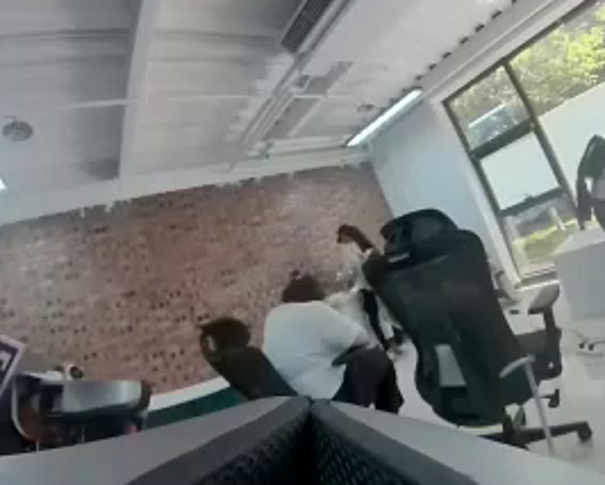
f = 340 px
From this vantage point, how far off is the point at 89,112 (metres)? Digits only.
3.28
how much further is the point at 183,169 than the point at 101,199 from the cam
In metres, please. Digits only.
0.72
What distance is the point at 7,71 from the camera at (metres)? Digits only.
2.23
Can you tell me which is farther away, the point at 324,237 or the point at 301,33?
point at 324,237
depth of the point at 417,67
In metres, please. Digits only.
5.01
